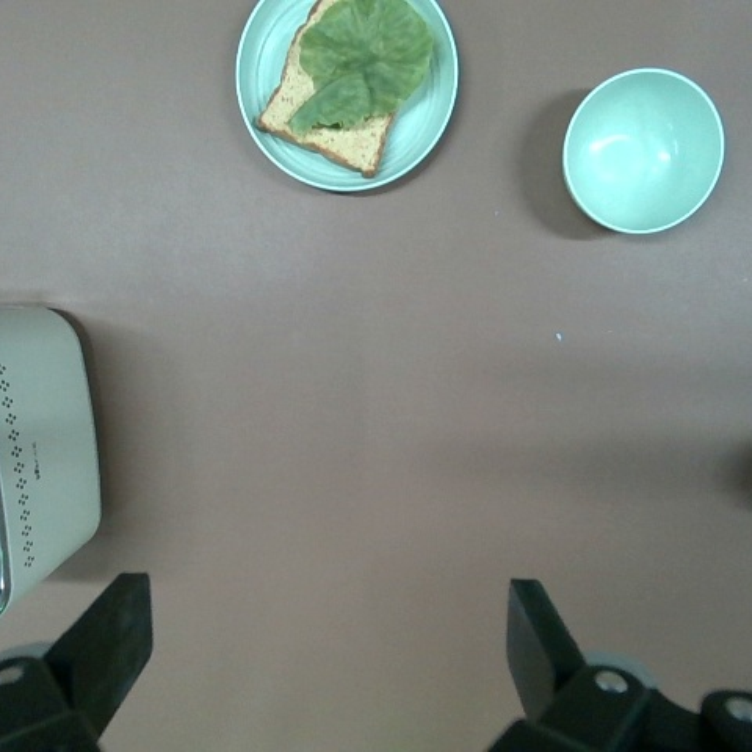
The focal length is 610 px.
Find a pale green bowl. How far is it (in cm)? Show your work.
Location: (643, 152)
Edge pixels: (643, 69), (643, 232)
Apparent span = 232 − 69 = 163 px
Physical span ≈ 13.6 cm
Depth = focal length × physical span ÷ apparent span = 610 × 13.6 ÷ 163 = 50.9 cm
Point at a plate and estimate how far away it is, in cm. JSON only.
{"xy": [260, 30], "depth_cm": 54.4}
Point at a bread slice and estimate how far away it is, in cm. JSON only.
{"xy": [351, 148], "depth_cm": 54.8}
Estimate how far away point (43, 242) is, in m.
0.60
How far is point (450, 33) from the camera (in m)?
0.53
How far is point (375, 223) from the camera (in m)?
0.58
